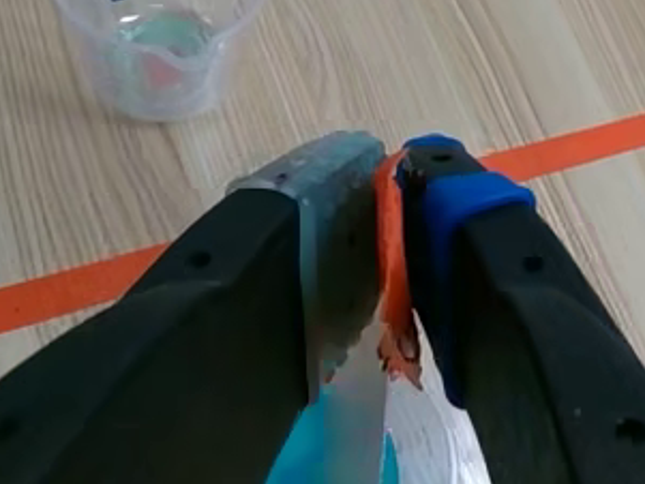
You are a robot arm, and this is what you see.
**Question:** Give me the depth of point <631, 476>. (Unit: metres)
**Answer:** approximately 0.060 metres

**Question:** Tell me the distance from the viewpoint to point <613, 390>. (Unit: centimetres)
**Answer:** approximately 6.9 centimetres

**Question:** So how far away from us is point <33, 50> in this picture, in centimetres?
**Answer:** approximately 44.1 centimetres

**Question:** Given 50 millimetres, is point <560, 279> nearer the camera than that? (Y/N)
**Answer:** N

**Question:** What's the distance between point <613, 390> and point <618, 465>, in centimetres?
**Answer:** approximately 0.9 centimetres

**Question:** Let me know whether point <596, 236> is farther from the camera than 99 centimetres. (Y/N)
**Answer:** N

